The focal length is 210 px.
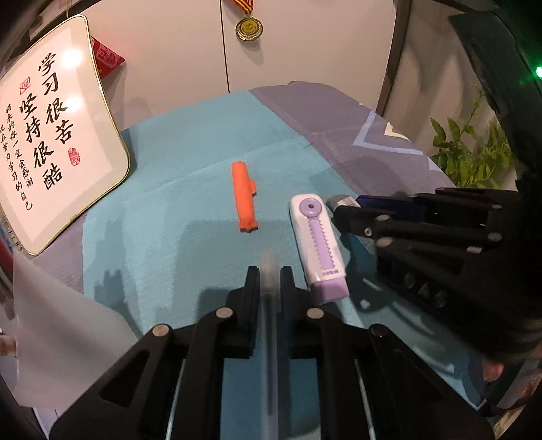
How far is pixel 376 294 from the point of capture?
119mm

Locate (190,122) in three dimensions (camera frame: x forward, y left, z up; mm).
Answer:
(241, 110, 132)

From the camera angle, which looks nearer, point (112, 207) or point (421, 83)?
point (112, 207)

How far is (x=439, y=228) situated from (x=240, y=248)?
0.389ft

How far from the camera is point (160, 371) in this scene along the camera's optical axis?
4.7cm

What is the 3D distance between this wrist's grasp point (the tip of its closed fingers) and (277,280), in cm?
0.6

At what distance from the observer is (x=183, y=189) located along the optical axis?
0.560ft

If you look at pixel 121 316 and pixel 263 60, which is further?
pixel 263 60

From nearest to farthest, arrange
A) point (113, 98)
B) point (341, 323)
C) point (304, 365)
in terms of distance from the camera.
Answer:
point (341, 323) → point (304, 365) → point (113, 98)

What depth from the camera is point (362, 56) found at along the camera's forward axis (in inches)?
17.51

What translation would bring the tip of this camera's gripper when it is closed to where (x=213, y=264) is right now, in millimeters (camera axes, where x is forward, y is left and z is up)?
(2, 39, 5)

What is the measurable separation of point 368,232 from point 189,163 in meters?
0.172

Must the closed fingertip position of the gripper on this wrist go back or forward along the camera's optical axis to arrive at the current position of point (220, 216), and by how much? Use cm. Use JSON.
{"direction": "forward", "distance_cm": 2.4}

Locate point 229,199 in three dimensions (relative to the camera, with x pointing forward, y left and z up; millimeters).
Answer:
(164, 34, 17)

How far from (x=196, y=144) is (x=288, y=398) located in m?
0.241

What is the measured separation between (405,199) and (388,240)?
0.188 ft

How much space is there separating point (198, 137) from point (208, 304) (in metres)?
0.185

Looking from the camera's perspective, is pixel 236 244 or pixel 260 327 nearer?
pixel 260 327

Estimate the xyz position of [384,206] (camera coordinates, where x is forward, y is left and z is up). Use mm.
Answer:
(126, -77, 9)

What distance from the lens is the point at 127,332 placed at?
91 millimetres

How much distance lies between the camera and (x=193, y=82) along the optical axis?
38.9 cm

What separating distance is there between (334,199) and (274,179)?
0.054 metres

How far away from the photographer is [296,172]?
18.0 cm

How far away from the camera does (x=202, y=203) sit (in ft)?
0.530

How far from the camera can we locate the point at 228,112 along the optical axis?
0.825 ft

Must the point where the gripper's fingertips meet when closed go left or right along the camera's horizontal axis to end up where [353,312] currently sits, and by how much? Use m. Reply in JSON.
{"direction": "right", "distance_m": 0.051}

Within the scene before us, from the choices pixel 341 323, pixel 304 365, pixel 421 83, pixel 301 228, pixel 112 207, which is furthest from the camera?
pixel 421 83
